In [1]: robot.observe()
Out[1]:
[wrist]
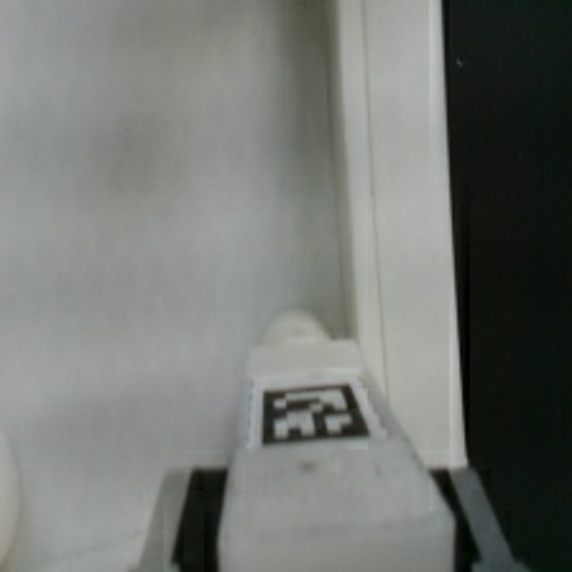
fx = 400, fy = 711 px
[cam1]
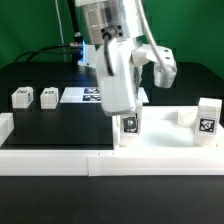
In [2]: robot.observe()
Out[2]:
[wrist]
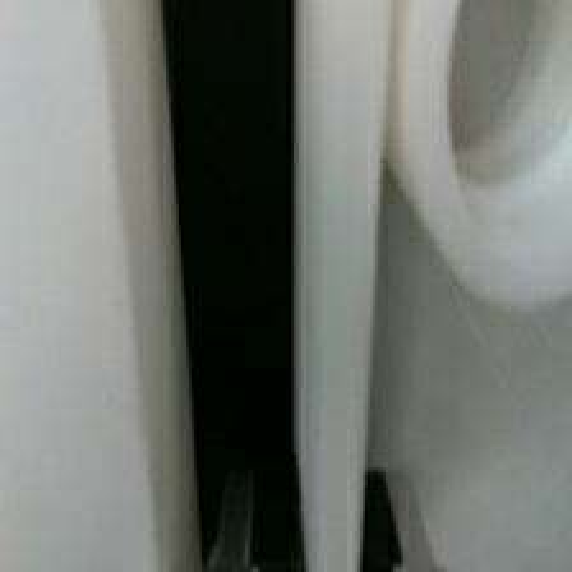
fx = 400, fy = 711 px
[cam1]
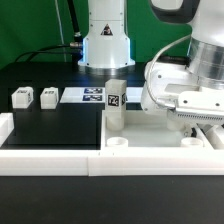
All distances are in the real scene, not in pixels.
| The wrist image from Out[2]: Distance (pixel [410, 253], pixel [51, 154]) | 6 centimetres. |
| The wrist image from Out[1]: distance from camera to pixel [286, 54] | 13 centimetres. |
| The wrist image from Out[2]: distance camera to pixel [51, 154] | 5 centimetres. |
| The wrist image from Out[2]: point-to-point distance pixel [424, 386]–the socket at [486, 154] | 3 centimetres. |
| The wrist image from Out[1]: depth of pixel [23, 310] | 14 centimetres. |
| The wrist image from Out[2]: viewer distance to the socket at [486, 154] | 7 centimetres. |
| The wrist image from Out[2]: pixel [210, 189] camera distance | 6 centimetres. |
